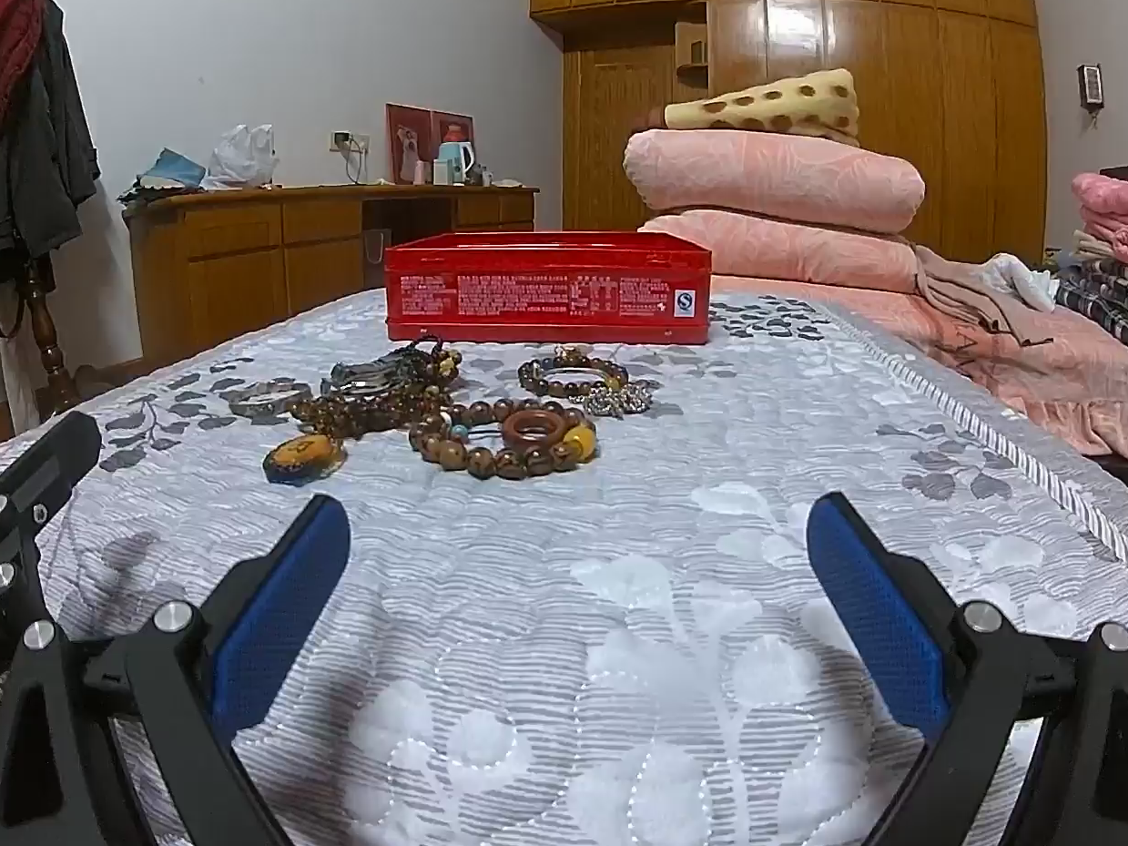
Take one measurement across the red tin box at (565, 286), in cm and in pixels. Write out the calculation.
Physical size ≈ 23.8 cm
Endpoints: (386, 285), (708, 288)
Size in pixels = √((708 - 386)² + (288 - 285)²) = 322 px
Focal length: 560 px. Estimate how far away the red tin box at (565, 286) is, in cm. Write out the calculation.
Distance = focal length · physical size / size in pixels = 560 · 23.8 / 322 = 41.4 cm
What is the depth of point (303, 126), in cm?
212.4
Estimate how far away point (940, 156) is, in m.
2.790
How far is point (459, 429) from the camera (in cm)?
23.8
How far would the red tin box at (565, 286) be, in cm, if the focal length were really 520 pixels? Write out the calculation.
Distance = focal length · physical size / size in pixels = 520 · 23.8 / 322 = 38.4 cm
